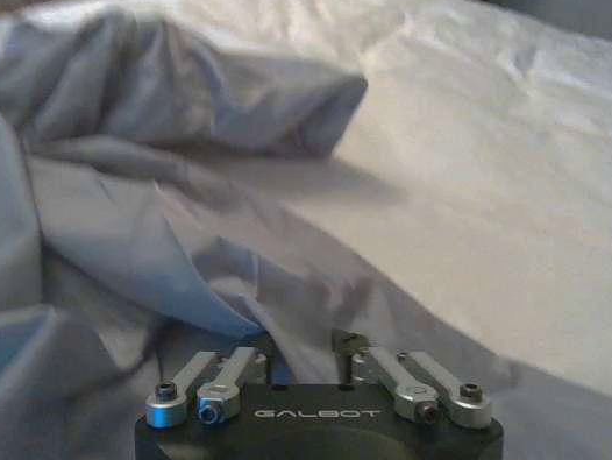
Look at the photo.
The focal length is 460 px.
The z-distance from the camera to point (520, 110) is 70.2 centimetres.
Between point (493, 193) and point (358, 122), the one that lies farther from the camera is point (358, 122).
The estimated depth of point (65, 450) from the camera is 18.6 centimetres.
